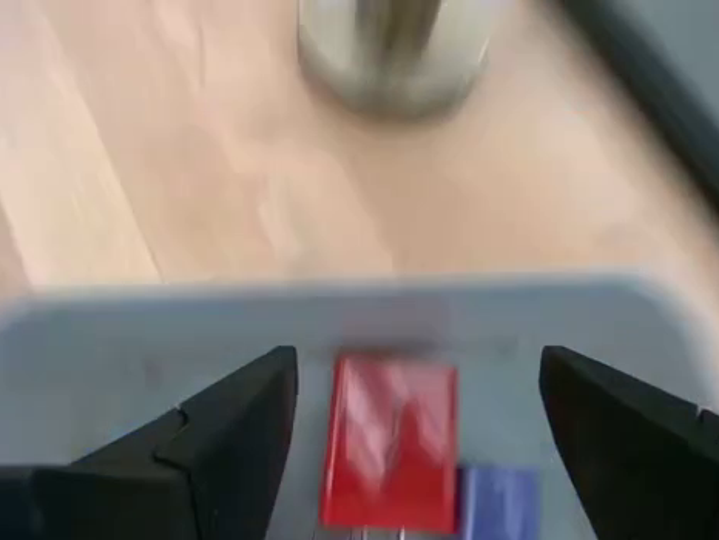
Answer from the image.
If you traced a finger across the picture starting from its left side, would it hit the red plug-shaped block at column 389, row 472 after the small purple plug-like block at column 499, row 491?
no
Placing cropped thumbnails of the small purple plug-like block at column 499, row 491 and the red plug-shaped block at column 389, row 472 side by side in their original left-to-right order, which would be at the right end, the red plug-shaped block at column 389, row 472 or the small purple plug-like block at column 499, row 491?
the small purple plug-like block
